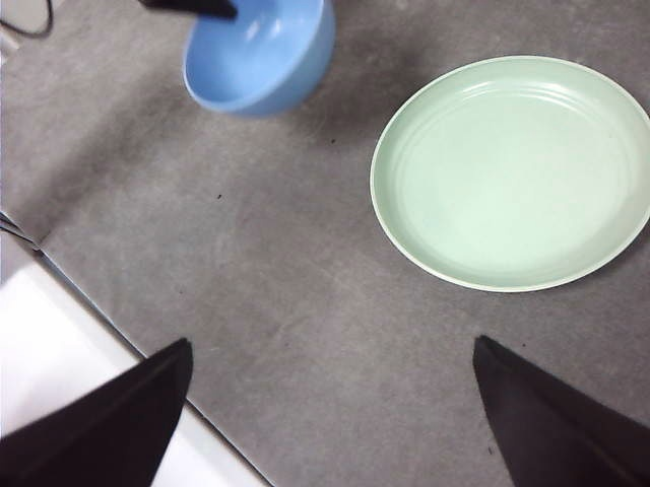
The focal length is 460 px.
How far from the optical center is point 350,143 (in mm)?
421

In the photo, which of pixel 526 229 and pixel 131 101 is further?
pixel 131 101

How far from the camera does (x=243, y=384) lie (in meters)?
0.36

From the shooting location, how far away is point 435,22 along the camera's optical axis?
44.9 cm

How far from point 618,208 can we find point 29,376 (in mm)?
513

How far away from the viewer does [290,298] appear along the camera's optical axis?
0.38 m

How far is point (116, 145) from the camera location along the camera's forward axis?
20.59 inches

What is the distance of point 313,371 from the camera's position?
1.134 ft

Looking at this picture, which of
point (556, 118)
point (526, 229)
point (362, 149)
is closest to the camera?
point (526, 229)

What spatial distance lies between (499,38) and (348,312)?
0.28 meters

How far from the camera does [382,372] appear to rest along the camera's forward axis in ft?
1.08

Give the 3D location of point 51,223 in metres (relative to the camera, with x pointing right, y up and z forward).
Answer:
(-0.308, 0.020, 0.503)

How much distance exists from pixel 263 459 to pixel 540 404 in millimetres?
287

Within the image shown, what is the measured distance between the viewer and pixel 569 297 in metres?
0.31

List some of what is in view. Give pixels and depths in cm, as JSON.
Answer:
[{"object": "bowl", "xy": [265, 56], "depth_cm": 41.9}, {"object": "plate", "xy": [514, 167], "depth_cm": 35.8}]

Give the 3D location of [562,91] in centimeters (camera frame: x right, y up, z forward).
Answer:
(18.0, 11.8, 36.1)

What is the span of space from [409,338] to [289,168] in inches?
7.71

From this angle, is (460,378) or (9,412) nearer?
(460,378)
